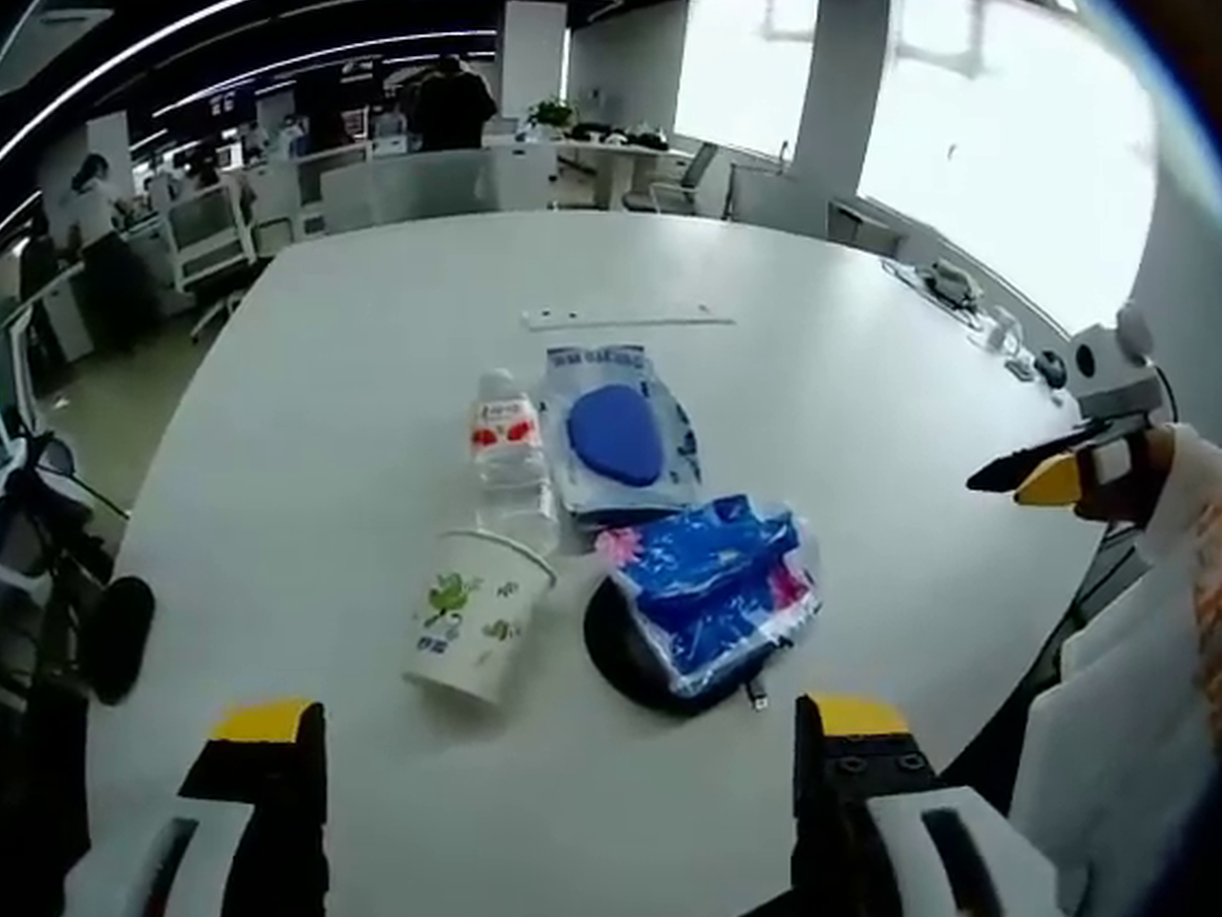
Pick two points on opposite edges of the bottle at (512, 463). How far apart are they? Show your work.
Real size ≈ 4.7 cm
Opposite edges: (474, 467), (546, 460)
Apparent size = sqrt((546 - 474)^2 + (467 - 460)^2) = 72 px
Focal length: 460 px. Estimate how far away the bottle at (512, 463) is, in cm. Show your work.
Distance = focal length * real size / apparent size = 460 * 4.7 / 72 = 30.0 cm
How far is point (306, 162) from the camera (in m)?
1.577
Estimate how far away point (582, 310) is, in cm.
55.6
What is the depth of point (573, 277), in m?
0.632
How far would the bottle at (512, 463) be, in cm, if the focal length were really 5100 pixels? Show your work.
Distance = focal length * real size / apparent size = 5100 * 4.7 / 72 = 332.9 cm
